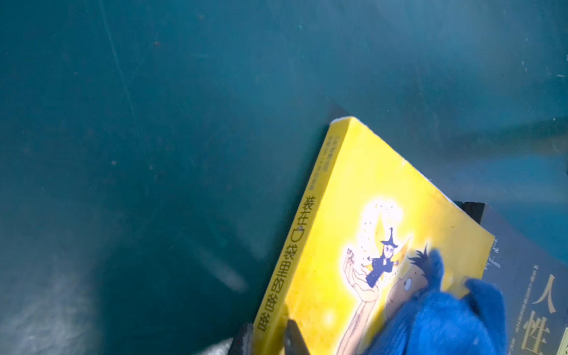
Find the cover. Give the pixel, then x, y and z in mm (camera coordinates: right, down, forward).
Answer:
(351, 187), at (29, 4, 102)

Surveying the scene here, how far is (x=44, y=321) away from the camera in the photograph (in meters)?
0.063

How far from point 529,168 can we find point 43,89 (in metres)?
0.358

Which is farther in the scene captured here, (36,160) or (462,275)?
(462,275)

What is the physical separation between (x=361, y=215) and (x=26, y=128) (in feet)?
0.401

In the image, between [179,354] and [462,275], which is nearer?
[179,354]

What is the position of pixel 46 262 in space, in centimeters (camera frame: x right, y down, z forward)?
(-7.3, 2.4, 6.3)

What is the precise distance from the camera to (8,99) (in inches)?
2.33

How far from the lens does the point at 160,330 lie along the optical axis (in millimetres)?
79

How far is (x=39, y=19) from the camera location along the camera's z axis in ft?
0.204

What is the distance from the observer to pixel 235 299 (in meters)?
0.093

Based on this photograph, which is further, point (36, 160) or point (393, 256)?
point (393, 256)

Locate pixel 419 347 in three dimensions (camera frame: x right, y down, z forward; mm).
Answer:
(66, 78, 113)

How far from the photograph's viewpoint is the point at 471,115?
0.596 feet

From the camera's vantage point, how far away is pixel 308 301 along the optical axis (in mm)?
91

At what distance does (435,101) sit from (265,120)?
126 mm

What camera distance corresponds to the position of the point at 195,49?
8.3cm

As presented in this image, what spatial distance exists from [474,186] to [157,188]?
22.5 cm
